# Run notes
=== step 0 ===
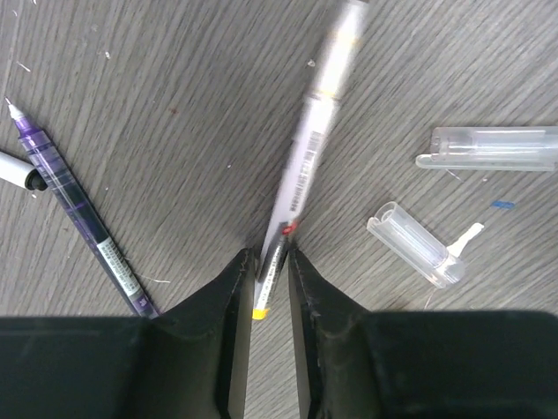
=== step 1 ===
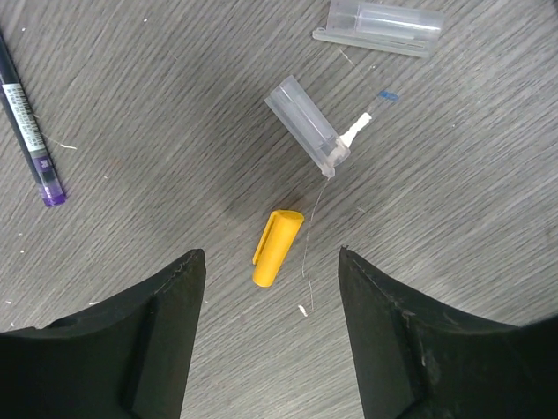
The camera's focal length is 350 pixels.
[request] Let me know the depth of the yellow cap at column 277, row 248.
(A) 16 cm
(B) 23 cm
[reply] A
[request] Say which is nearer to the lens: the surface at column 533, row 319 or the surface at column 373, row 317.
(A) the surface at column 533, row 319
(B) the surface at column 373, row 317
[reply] B
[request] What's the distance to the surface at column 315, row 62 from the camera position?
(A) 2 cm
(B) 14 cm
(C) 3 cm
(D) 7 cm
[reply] B
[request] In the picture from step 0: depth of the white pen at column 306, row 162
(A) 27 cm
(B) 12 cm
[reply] B
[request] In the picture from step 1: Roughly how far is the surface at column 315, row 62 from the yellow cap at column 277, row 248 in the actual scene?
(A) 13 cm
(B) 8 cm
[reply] B
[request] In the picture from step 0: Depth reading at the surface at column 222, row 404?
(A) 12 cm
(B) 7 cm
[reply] B
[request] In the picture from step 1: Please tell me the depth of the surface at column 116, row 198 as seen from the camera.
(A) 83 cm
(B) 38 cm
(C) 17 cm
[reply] C
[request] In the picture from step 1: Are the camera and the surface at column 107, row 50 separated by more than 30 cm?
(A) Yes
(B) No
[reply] B
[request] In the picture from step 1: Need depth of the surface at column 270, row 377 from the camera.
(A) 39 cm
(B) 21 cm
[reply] B
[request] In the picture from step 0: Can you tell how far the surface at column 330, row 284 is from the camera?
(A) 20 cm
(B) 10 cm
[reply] B
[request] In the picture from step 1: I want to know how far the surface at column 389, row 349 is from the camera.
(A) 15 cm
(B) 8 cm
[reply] B
